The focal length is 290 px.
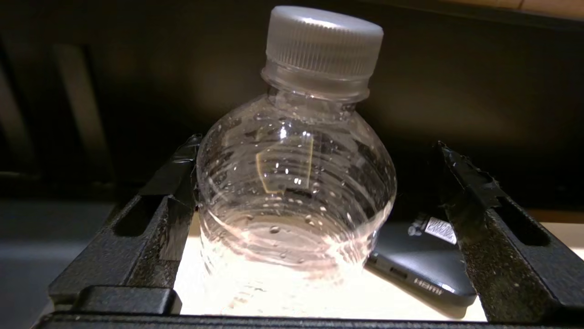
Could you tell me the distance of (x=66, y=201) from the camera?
23.7 centimetres

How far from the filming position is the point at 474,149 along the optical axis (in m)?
0.42

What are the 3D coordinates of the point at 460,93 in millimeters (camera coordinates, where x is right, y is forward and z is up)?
(216, 381, 95)

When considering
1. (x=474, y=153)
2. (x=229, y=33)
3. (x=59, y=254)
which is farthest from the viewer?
(x=474, y=153)

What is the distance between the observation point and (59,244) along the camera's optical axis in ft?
0.66

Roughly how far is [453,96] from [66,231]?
43.1 cm

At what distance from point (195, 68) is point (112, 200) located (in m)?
0.16

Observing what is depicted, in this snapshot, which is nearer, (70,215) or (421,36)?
(70,215)

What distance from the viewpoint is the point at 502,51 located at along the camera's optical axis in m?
0.36

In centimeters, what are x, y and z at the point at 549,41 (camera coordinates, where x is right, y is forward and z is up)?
(31.1, 35.6, 15.3)

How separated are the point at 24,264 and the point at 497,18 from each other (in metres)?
0.49

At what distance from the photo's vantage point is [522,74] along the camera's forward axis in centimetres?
37.6

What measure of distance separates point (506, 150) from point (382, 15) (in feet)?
0.89

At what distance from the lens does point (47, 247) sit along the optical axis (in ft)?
0.65

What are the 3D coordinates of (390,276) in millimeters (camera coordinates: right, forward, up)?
(77, 235, -87)

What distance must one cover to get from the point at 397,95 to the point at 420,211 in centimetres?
16.2

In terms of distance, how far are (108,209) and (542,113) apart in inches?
20.93

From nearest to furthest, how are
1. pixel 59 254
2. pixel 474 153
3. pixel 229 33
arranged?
pixel 59 254 → pixel 229 33 → pixel 474 153

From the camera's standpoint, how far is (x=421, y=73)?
36.7cm

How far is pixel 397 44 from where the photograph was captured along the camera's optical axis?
350mm

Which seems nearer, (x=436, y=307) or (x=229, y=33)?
(x=436, y=307)

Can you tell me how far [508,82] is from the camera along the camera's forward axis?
14.95 inches
